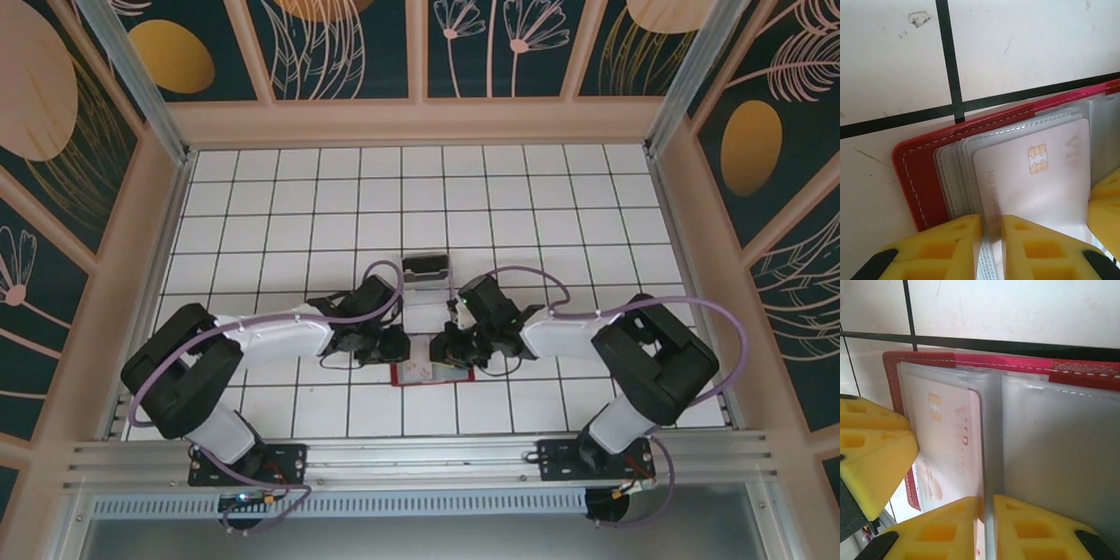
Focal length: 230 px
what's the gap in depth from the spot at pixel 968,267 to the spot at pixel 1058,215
About 4.5 centimetres further away.
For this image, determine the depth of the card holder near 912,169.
That's 8.0 centimetres.
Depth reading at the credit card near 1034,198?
About 9.8 centimetres from the camera.
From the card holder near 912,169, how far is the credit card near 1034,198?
Approximately 5.2 centimetres.
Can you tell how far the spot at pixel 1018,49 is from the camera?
About 8.8 centimetres from the camera.
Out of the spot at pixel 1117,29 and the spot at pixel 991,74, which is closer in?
The spot at pixel 991,74 is the nearer one.
